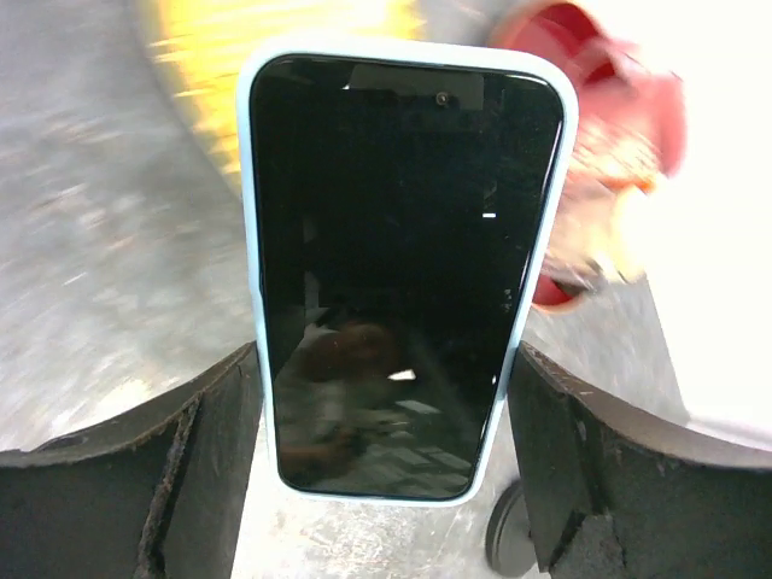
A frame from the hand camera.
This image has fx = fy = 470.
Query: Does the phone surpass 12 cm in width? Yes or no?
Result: No.
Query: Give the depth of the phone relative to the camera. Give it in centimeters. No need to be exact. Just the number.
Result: 12
